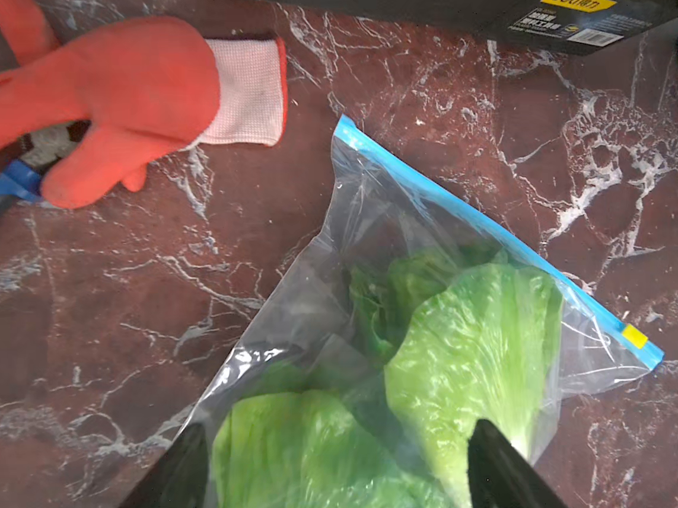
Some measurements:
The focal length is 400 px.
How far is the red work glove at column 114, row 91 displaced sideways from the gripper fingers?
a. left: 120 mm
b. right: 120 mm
a. left: 120 mm
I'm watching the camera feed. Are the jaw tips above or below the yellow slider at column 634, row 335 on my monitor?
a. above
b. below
b. below
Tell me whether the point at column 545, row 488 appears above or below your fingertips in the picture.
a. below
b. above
a. below
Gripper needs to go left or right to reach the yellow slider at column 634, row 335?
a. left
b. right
b. right
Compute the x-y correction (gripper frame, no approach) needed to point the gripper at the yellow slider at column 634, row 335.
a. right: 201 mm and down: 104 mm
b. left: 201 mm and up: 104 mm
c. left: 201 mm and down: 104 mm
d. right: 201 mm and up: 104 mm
a. right: 201 mm and down: 104 mm
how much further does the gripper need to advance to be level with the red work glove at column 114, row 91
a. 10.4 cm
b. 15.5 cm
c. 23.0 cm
b. 15.5 cm
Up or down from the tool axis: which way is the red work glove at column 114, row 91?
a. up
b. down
a. up
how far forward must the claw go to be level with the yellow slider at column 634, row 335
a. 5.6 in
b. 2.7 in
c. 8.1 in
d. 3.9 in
a. 5.6 in
